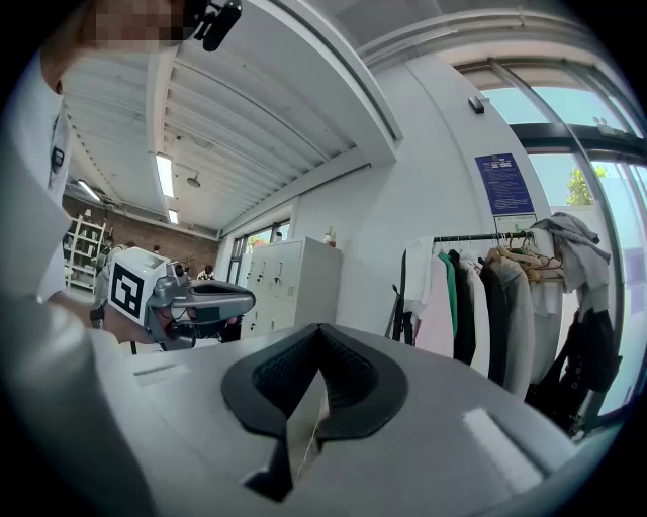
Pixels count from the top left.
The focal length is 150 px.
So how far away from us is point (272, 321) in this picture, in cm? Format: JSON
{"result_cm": 103.6}
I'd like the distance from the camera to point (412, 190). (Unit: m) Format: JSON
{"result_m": 1.011}
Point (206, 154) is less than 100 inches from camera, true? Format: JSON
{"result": true}
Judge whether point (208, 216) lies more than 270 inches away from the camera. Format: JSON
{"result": false}
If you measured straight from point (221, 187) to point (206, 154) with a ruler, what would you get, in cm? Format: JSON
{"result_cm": 75.1}
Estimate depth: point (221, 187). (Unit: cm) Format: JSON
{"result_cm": 211.5}
